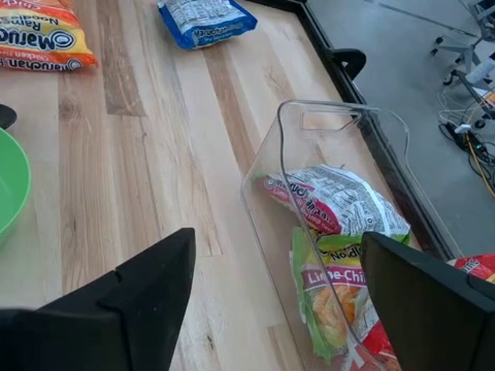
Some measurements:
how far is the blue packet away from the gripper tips 15.9 in
